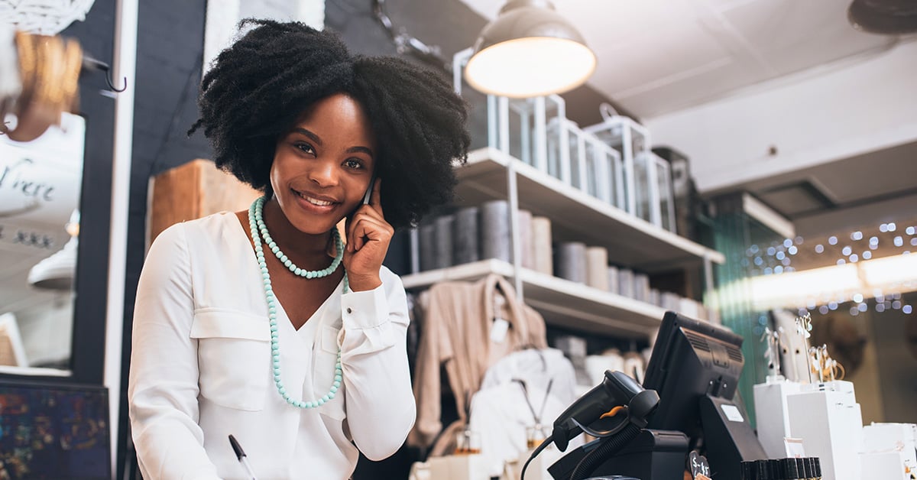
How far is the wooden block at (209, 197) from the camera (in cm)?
225.0
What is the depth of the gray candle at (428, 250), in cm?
317.6
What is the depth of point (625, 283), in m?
4.020
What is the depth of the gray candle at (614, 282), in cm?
392.0
